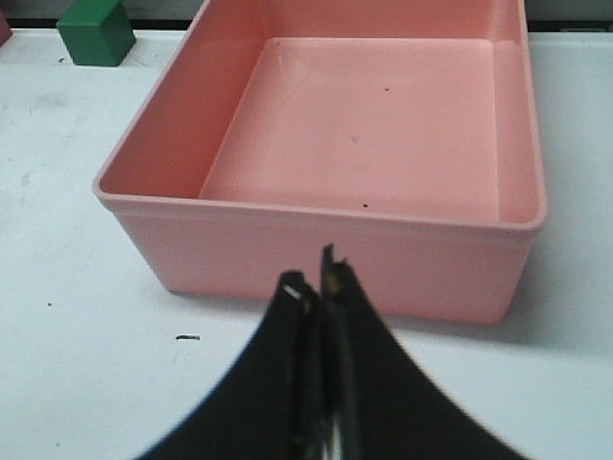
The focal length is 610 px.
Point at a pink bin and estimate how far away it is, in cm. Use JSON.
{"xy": [336, 227], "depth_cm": 31.3}
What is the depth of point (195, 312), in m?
0.392
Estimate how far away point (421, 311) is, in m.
0.360
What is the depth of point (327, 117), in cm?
51.2
